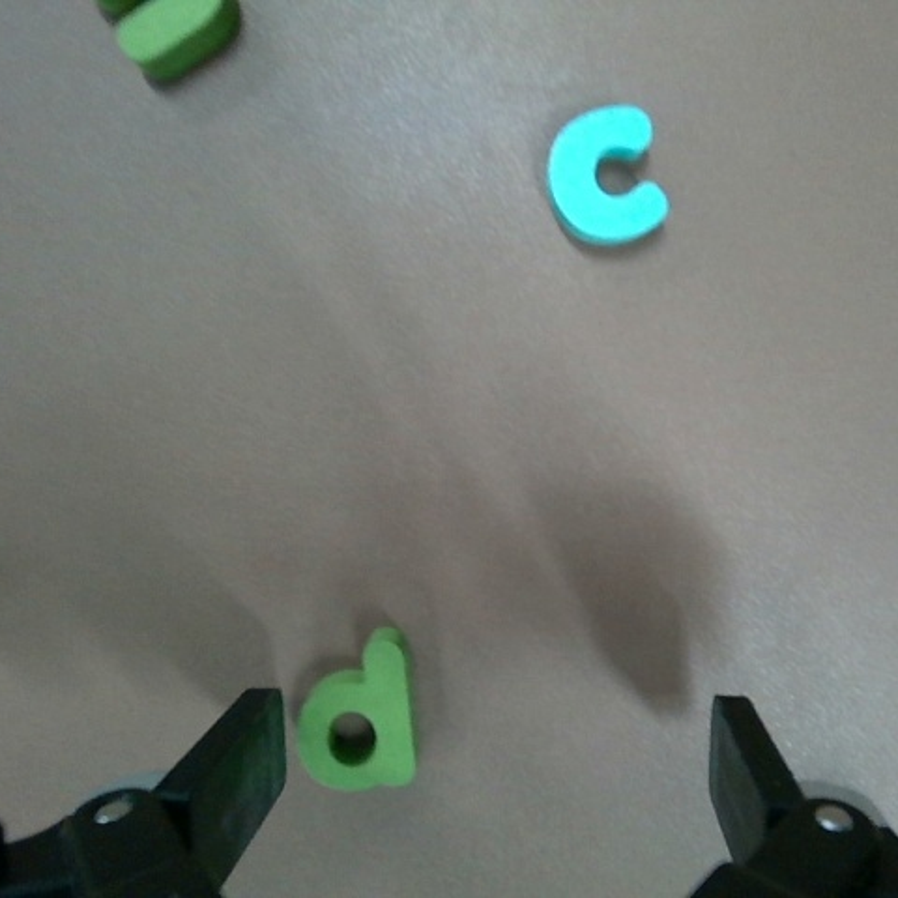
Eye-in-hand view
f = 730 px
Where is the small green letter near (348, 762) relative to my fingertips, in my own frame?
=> Move 3.1 cm left, 0.2 cm down and 1.1 cm back.
